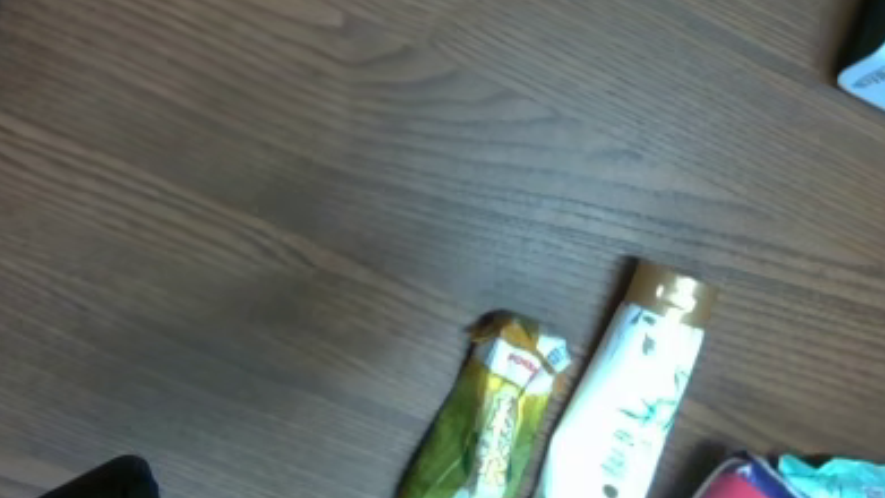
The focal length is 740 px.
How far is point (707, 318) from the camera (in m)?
0.411
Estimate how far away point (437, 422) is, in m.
0.412
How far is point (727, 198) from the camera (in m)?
0.451
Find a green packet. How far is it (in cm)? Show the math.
Location: (462, 478)
Edge pixels: (432, 424), (527, 461)
Span in the image = √((527 - 432)² + (461 - 424)²) = 102 px
Real span ≈ 5.7 cm
Distance from the camera = focal length × real span / span in the image = 740 × 5.7 / 102 = 41.4 cm
